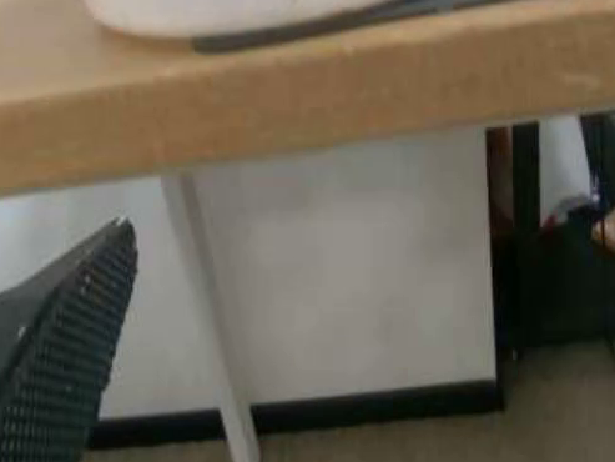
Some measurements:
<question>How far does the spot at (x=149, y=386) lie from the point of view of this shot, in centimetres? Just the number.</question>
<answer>112.9</answer>
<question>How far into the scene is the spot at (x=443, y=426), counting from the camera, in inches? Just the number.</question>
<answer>42.2</answer>
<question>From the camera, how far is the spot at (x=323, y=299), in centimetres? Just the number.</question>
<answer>102.2</answer>
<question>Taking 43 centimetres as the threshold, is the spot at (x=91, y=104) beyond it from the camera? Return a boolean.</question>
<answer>false</answer>
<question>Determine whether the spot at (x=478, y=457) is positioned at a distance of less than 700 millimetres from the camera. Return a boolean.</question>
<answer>false</answer>
